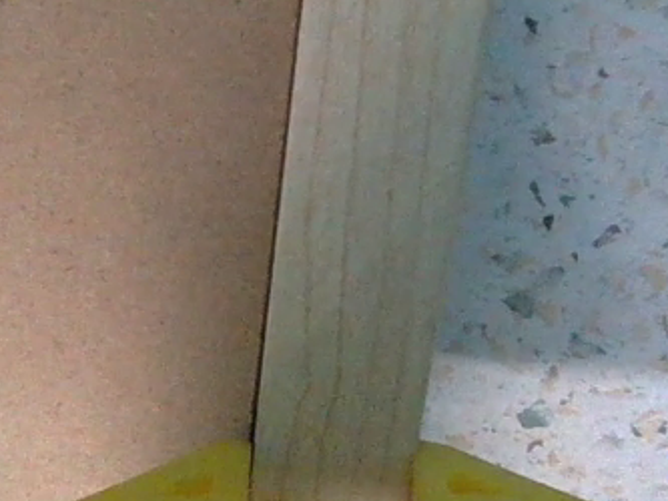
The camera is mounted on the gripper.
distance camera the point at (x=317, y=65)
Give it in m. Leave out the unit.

0.080

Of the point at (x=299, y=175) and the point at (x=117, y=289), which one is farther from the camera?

point at (x=117, y=289)

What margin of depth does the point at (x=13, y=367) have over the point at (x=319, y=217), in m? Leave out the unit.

0.036

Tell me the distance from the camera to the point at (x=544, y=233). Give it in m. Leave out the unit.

0.104

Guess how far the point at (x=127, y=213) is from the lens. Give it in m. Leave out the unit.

0.112

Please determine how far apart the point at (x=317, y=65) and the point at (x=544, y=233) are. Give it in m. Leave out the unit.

0.042

